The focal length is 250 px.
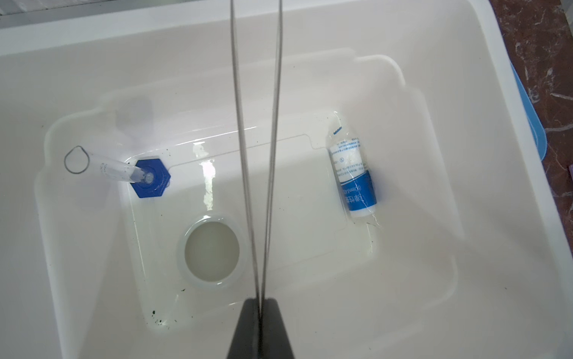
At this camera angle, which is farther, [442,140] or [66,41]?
[442,140]

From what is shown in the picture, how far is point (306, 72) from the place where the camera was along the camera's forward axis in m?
0.22

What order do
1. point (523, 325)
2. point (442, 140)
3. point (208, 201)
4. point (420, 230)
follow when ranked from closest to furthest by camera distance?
point (523, 325) < point (442, 140) < point (420, 230) < point (208, 201)

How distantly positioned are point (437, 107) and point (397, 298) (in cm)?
15.8

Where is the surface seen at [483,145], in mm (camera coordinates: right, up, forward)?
(135, 23, 190)

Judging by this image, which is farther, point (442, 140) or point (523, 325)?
point (442, 140)

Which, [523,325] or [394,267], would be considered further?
[394,267]

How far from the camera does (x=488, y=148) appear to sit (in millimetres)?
188

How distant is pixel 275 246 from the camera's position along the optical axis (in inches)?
11.85

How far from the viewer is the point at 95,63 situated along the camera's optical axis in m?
0.13

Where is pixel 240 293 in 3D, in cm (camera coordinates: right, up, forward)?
(-5.3, -11.9, 28.8)

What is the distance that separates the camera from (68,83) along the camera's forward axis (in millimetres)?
138

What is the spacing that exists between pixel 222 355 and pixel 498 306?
22.3cm

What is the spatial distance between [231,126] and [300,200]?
4.54 inches

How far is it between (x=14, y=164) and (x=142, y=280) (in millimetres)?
166

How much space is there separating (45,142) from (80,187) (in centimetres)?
4.3

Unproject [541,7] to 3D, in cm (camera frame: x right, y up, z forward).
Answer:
(39.5, 25.2, 42.8)

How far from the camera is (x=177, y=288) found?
0.894 ft

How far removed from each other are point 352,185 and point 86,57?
26.0 centimetres

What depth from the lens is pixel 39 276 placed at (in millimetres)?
141

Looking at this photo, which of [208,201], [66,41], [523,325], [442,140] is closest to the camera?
[66,41]

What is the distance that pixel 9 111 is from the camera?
132mm

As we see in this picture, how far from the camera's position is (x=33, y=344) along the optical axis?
5.09 inches
